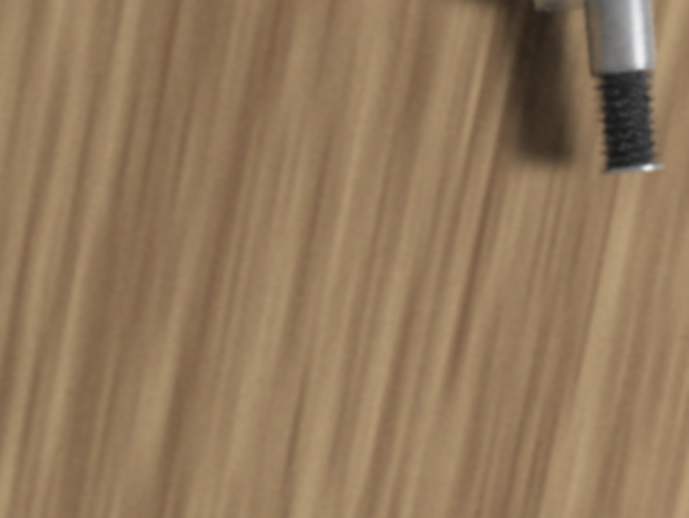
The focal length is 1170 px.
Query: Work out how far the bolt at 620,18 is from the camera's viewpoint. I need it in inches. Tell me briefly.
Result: Along the camera's viewing axis, the bolt at 620,18 is 8 inches out.
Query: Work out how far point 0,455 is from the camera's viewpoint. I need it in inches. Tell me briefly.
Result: Along the camera's viewing axis, point 0,455 is 8 inches out.
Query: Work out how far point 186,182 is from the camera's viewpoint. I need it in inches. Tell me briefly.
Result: Along the camera's viewing axis, point 186,182 is 8 inches out.
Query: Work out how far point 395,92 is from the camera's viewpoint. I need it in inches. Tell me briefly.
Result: Along the camera's viewing axis, point 395,92 is 8 inches out.
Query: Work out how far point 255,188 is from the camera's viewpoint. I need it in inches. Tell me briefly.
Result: Along the camera's viewing axis, point 255,188 is 8 inches out.
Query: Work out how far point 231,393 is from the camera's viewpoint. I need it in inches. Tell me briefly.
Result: Along the camera's viewing axis, point 231,393 is 8 inches out.
